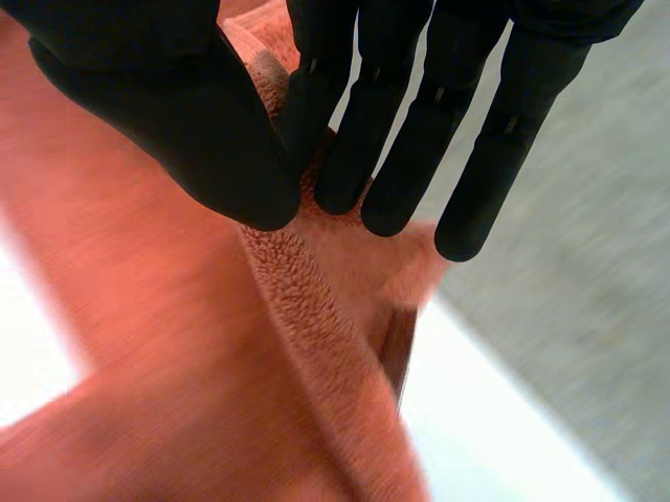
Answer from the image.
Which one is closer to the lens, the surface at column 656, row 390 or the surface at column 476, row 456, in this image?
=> the surface at column 476, row 456
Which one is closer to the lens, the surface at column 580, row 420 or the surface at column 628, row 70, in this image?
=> the surface at column 628, row 70
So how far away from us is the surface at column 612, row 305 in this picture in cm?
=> 47.3 cm
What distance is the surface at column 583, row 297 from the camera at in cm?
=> 48.8 cm
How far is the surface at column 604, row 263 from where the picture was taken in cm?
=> 47.2 cm
